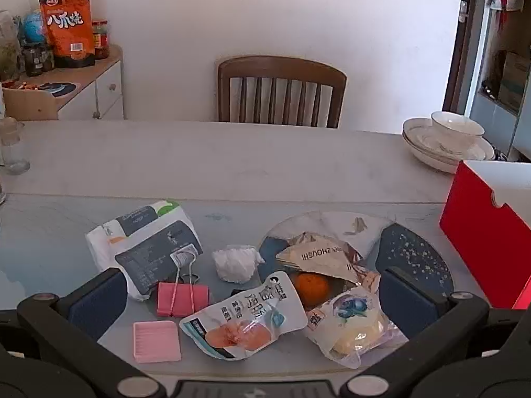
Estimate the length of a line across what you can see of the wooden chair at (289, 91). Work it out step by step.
Actual span ~ 44.7 cm
Endpoints: (217, 87), (344, 94)
Apparent span = sqrt((344 - 217)**2 + (94 - 87)**2) = 127 px
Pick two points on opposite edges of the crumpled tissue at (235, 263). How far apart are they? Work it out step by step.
Actual span ~ 5.1 cm
Endpoints: (216, 271), (260, 255)
Apparent span = sqrt((260 - 216)**2 + (271 - 255)**2) = 47 px
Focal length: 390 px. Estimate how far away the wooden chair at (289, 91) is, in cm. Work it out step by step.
Distance from the camera = focal length * actual span / apparent span = 390 * 44.7 / 127 = 137.3 cm
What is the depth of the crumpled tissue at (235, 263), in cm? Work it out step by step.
Distance from the camera = focal length * actual span / apparent span = 390 * 5.1 / 47 = 42.3 cm
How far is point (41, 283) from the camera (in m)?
0.388
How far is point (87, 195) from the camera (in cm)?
55.8
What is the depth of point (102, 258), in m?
0.370
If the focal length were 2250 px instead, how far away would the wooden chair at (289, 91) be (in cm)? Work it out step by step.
Distance from the camera = focal length * actual span / apparent span = 2250 * 44.7 / 127 = 791.9 cm
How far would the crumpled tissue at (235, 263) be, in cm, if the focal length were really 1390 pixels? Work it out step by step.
Distance from the camera = focal length * actual span / apparent span = 1390 * 5.1 / 47 = 150.8 cm
